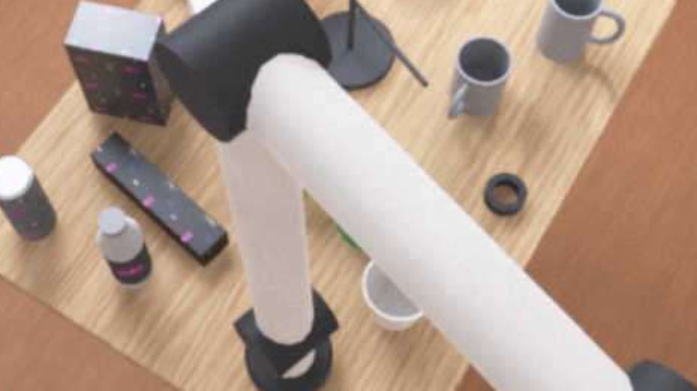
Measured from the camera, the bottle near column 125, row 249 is 1.2 metres away.
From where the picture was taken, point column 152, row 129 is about 1.4 metres away.
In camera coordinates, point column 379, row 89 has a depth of 1.4 metres.
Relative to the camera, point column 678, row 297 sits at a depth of 2.0 metres.
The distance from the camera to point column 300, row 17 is 0.6 metres.
